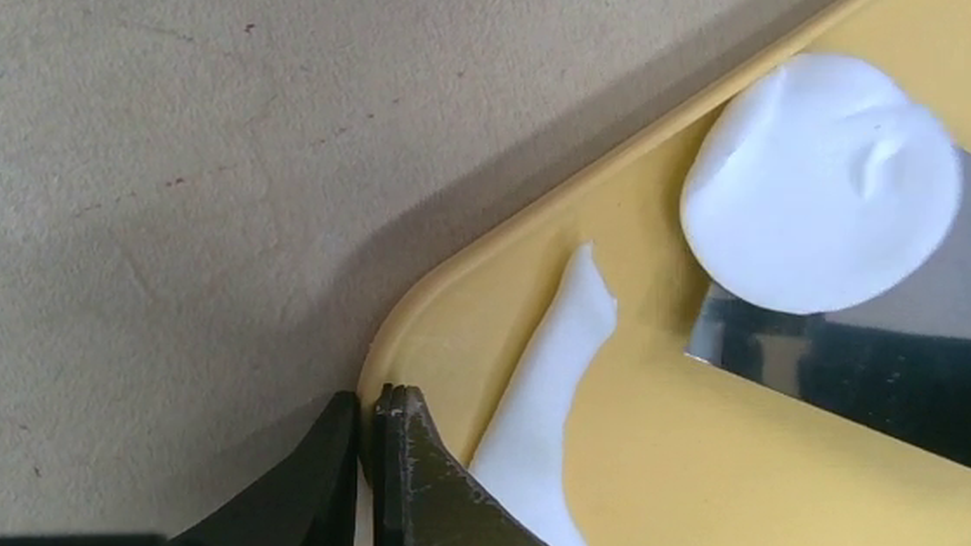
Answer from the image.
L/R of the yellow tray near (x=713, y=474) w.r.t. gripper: right
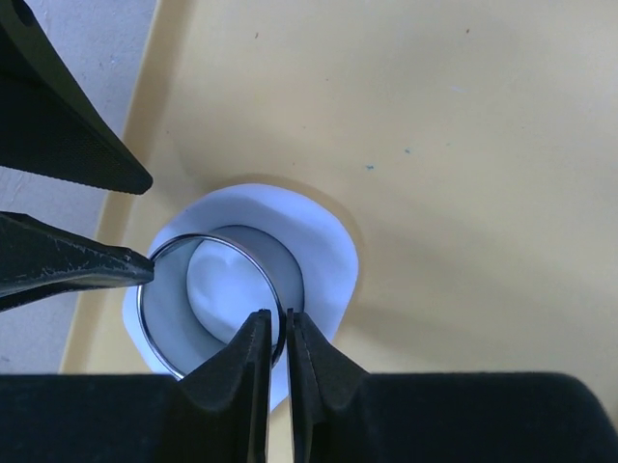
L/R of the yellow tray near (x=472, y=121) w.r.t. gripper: right
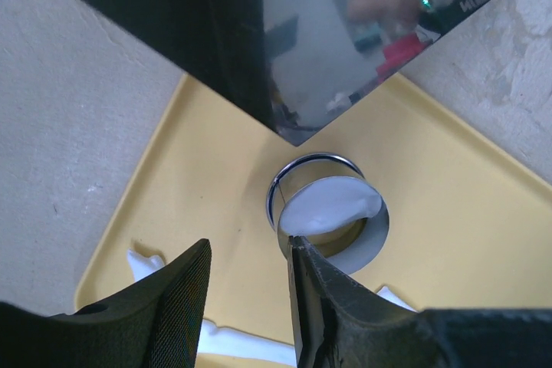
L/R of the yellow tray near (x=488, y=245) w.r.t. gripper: right
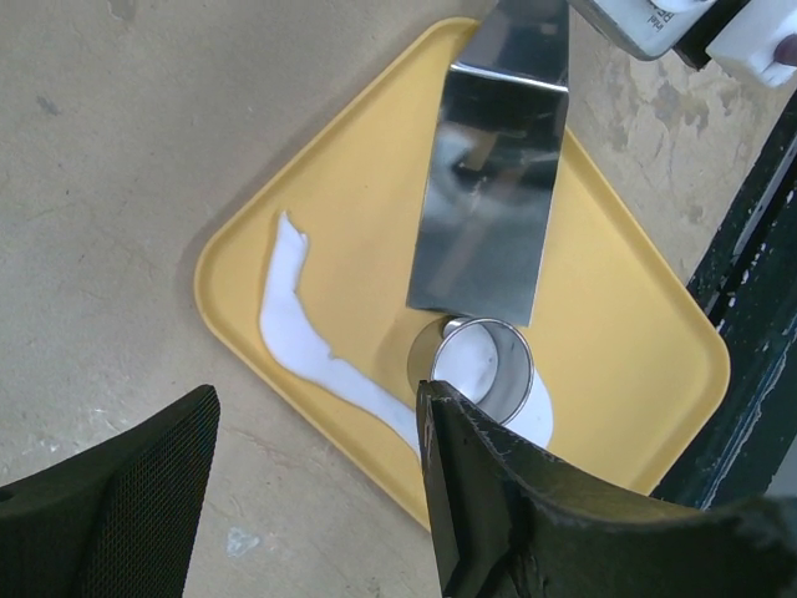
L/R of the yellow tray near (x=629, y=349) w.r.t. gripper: right
